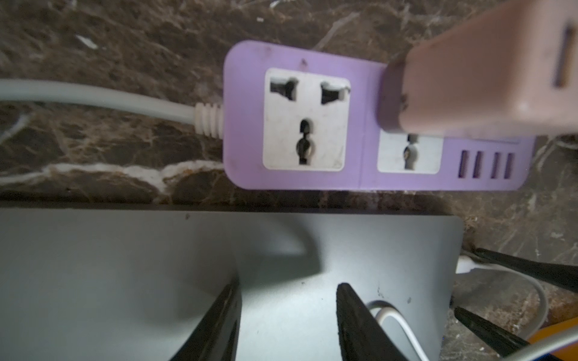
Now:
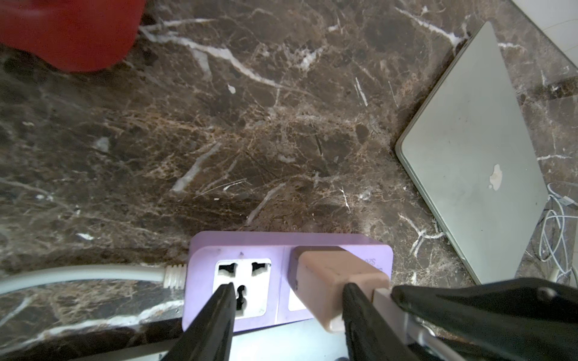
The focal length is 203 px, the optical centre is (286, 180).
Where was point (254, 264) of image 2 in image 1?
[324, 89]
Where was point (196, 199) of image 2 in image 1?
[231, 14]
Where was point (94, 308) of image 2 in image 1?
[107, 148]
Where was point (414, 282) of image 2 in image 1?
[531, 207]
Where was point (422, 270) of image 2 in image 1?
[545, 193]
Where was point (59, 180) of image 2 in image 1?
out of view
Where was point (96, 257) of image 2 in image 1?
[102, 76]
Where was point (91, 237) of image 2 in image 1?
[94, 45]
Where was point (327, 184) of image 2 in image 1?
[421, 28]
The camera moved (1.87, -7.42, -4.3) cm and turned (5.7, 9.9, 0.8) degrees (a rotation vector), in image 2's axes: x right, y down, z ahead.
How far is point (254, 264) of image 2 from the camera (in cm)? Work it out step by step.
Same point in image 1: (324, 89)
Lens distortion: small, but non-square pixels can throw off triangulation
Depth by eye ≈ 12.5 cm
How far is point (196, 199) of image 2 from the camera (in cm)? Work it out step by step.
Same point in image 1: (231, 14)
Lens distortion: small, but non-square pixels can throw off triangulation
Depth by eye ≈ 13.7 cm
